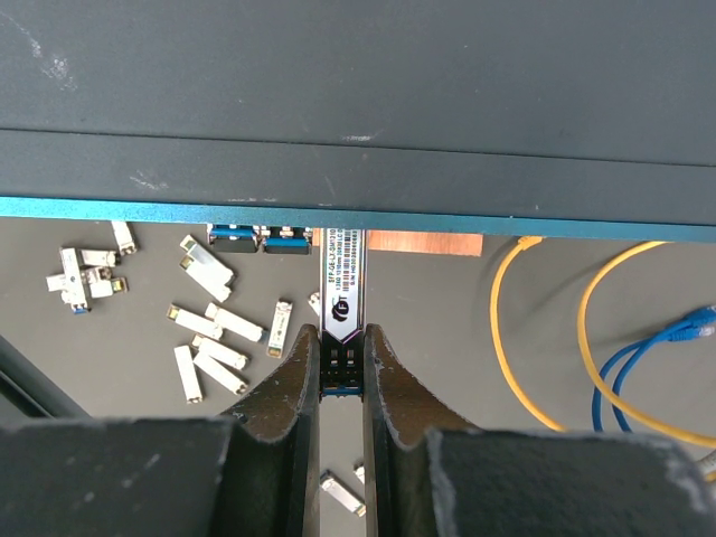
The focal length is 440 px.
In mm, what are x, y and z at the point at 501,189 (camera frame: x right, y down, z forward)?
(37, -21, 112)

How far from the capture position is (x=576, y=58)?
0.108 meters

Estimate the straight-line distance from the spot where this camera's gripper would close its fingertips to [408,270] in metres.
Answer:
0.273

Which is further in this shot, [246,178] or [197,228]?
[197,228]

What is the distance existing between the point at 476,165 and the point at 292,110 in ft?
0.156

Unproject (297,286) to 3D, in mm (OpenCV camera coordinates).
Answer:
(-58, 14, 415)

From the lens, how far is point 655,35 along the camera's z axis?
109mm

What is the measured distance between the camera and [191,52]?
10.2 cm

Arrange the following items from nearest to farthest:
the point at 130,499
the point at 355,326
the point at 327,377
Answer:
the point at 130,499 → the point at 327,377 → the point at 355,326

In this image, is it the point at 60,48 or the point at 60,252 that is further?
the point at 60,252

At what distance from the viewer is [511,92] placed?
0.109 meters

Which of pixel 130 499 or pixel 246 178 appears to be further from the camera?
pixel 246 178

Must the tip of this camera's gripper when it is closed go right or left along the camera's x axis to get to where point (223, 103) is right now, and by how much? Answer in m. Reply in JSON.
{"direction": "left", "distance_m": 0.029}

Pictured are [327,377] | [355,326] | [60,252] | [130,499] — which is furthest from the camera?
[60,252]

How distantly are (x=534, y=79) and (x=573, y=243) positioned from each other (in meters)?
0.352

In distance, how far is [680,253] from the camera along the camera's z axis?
42.4 cm

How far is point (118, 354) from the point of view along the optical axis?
0.416m

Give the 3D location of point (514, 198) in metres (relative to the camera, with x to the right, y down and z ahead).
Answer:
(0.040, -0.019, 0.113)

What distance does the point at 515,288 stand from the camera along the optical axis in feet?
1.387

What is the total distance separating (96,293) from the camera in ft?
1.323

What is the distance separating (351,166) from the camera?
0.109 metres

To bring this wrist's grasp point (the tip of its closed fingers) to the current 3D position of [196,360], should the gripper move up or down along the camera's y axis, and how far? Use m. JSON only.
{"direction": "down", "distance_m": 0.064}

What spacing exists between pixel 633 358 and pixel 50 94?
46.6 centimetres

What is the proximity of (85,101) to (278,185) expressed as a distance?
4.9 centimetres

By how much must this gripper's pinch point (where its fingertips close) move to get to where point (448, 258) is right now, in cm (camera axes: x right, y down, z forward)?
(8.9, -3.3, 26.7)
